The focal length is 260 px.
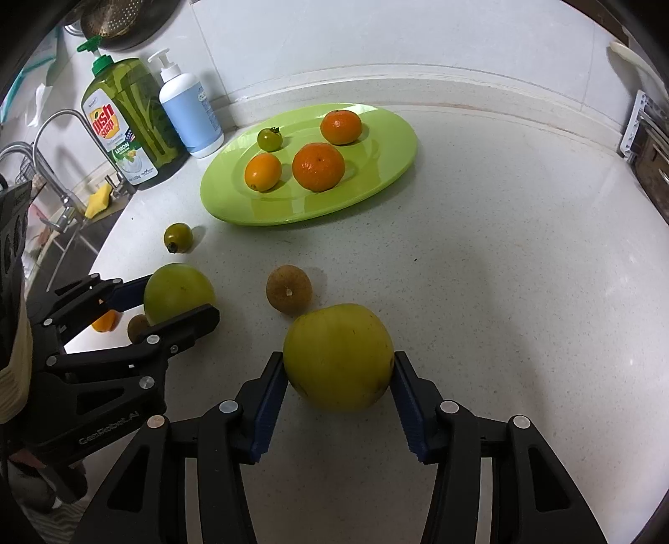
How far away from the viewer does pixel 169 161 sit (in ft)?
0.94

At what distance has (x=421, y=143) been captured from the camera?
0.758ft

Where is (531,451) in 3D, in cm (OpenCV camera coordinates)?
(5.9, 5.0, 5.0)

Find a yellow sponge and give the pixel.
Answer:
(98, 201)

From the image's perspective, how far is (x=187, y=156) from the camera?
1.052ft

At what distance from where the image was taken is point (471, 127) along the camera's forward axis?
24.3 centimetres

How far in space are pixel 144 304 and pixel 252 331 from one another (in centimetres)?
7.5

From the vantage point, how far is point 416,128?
250 millimetres

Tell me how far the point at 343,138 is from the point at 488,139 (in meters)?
0.17

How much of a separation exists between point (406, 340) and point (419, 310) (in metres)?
0.02

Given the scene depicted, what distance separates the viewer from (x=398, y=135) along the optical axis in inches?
8.39

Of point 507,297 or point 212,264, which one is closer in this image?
point 507,297

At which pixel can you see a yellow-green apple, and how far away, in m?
(339, 356), 0.094 m

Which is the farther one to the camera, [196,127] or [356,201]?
[196,127]

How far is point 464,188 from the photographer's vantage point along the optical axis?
190 mm

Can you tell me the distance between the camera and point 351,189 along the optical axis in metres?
0.18

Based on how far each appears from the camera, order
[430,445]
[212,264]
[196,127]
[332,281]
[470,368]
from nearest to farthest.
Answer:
[430,445]
[470,368]
[332,281]
[212,264]
[196,127]

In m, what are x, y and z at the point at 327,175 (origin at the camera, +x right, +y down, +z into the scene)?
(-0.008, -0.084, 0.180)

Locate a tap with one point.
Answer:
(54, 183)

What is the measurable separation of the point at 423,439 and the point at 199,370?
0.476ft
